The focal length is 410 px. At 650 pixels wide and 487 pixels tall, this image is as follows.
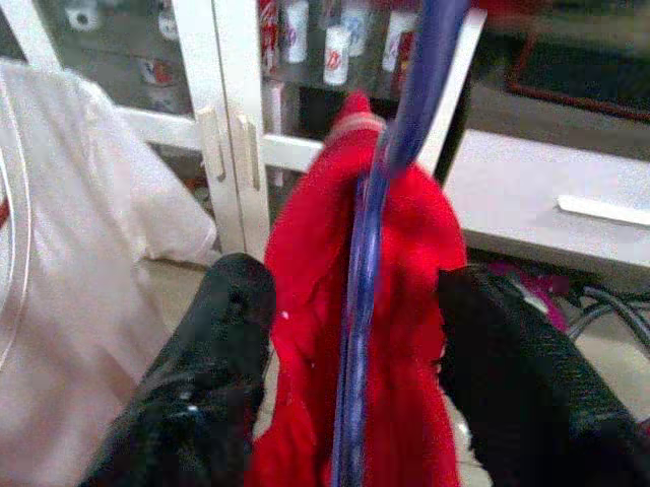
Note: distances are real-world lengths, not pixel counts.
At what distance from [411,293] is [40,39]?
2.891 feet

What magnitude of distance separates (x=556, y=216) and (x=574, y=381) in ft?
2.428

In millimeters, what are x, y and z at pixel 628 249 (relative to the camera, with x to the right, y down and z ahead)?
(537, 18, 726)

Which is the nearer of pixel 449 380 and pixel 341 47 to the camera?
pixel 449 380

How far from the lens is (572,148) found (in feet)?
1.985

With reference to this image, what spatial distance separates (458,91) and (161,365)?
0.652m

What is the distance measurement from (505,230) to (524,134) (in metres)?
0.206

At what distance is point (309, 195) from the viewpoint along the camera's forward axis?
12.4 cm

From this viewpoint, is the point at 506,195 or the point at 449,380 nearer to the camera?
the point at 449,380

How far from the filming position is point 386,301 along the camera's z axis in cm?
12.3

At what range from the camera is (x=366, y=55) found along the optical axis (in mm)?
706

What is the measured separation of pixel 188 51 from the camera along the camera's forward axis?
62.0 centimetres

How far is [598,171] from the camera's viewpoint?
0.625 meters

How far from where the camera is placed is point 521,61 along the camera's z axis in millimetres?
594

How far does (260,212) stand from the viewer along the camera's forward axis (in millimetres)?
865

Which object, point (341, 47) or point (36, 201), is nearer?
point (36, 201)

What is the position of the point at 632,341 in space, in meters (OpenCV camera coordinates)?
(0.808, 0.269, 1.080)

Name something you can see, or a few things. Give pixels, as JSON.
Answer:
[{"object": "purple hanger", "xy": [371, 254]}]
